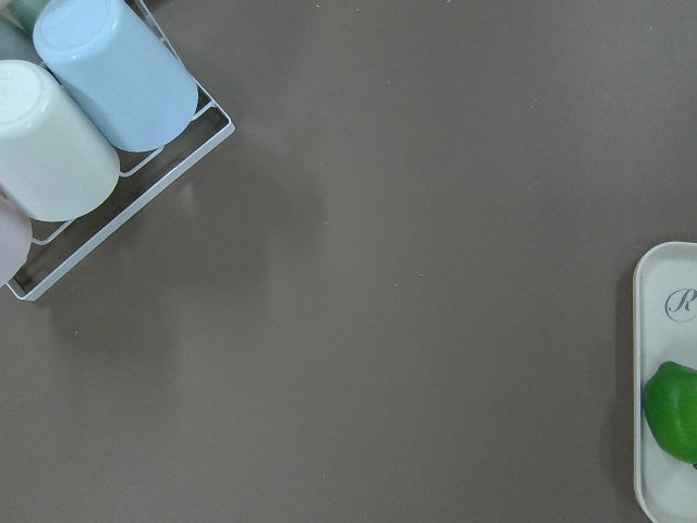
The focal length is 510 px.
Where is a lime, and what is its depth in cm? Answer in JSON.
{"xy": [673, 412], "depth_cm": 35.6}
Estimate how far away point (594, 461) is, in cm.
38.8
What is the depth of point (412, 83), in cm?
44.7
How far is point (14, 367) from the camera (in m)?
0.413
